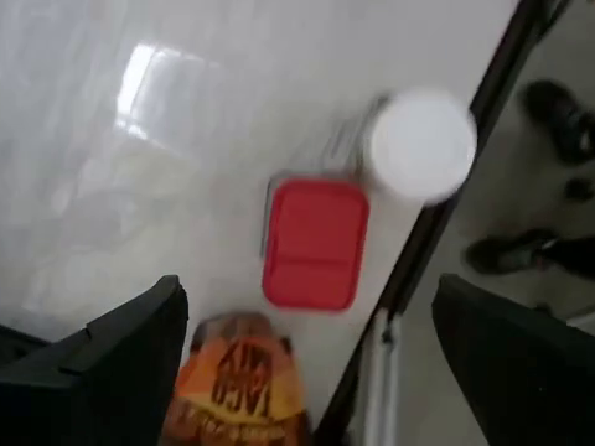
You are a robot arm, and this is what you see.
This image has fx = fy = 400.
Query: How much distance separates the camera from the surface at 196,118? A rough figure will do.
Result: The surface at 196,118 sits about 0.26 m away.
Query: Estimate depth: the surface at 25,252. A rough figure will do.
Result: It's about 0.26 m away.
Query: how far between the surface at 141,264 and the surface at 520,36
A rough figure will do.
Result: ~0.29 m
Query: Taking depth into account, what's the distance between the surface at 179,57 and the surface at 429,372? A rough figure will do.
Result: Straight line: 0.29 m.
Query: Roughly how far is the surface at 25,252 from the surface at 322,125 in the actual scene? A rough figure will do.
Result: The distance is about 0.22 m.
